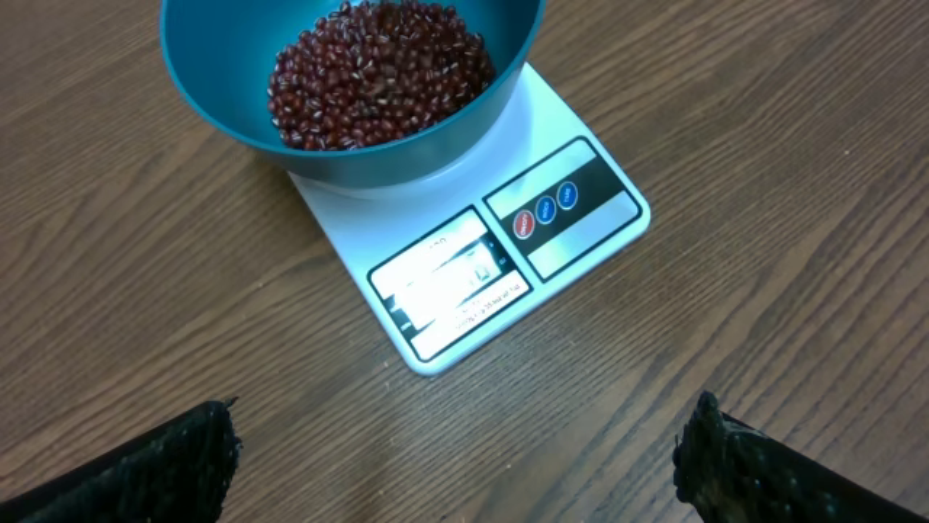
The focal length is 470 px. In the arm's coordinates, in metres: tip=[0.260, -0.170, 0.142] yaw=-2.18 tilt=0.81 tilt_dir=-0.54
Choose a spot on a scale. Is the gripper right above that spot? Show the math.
Scale: pixel (462, 244)
Going straight down, the gripper lands at: (486, 434)
Error right in the picture ≈ -0.012 m
Error up in the picture ≈ 0.094 m
Picture right, in the arm's axes = (cos(yaw), sin(yaw)) = (cos(-2.18), sin(-2.18)) = (-0.572, -0.820)
Picture up, in the arm's axes = (-sin(yaw), cos(yaw)) = (0.820, -0.572)
Move = error right × picture right + error up × picture up = -0.012 × (-0.572, -0.820) + 0.094 × (0.820, -0.572) = (0.084, -0.044) m
Goal = tip + move = (0.260, -0.170) + (0.084, -0.044) = (0.344, -0.214) m
Distance to move = √(0.084² + (-0.044)²) = 0.095 m
Lined up (within 0.02 m)? 0.095 ≥ 0.02, so no
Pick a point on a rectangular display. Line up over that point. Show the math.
Rectangular display: pixel (450, 281)
Going straight down, the gripper lands at: (486, 434)
Error right in the picture ≈ -0.018 m
Error up in the picture ≈ 0.074 m
Picture right, in the arm's axes = (cos(yaw), sin(yaw)) = (cos(-2.18), sin(-2.18)) = (-0.572, -0.820)
Picture up, in the arm's axes = (-sin(yaw), cos(yaw)) = (0.820, -0.572)
Move = error right × picture right + error up × picture up = -0.018 × (-0.572, -0.820) + 0.074 × (0.820, -0.572) = (0.071, -0.028) m
Goal = tip + move = (0.260, -0.170) + (0.071, -0.028) = (0.331, -0.198) m
Distance to move = √(0.071² + (-0.028)²) = 0.076 m
Lined up before the move (within 0.02 m)? 0.076 ≥ 0.02, so no
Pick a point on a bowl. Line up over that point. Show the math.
Bowl: pixel (224, 37)
Going straight down, the gripper lands at: (486, 434)
Error right in the picture ≈ -0.128 m
Error up in the picture ≈ 0.185 m
Picture right, in the arm's axes = (cos(yaw), sin(yaw)) = (cos(-2.18), sin(-2.18)) = (-0.572, -0.820)
Picture up, in the arm's axes = (-sin(yaw), cos(yaw)) = (0.820, -0.572)
Move = error right × picture right + error up × picture up = -0.128 × (-0.572, -0.820) + 0.185 × (0.820, -0.572) = (0.225, -0.001) m
Goal = tip + move = (0.260, -0.170) + (0.225, -0.001) = (0.485, -0.171) m
Distance to move = √(0.225² + (-0.001)²) = 0.225 m
Lined up before the move (within 0.02 m)? 0.225 ≥ 0.02, so no
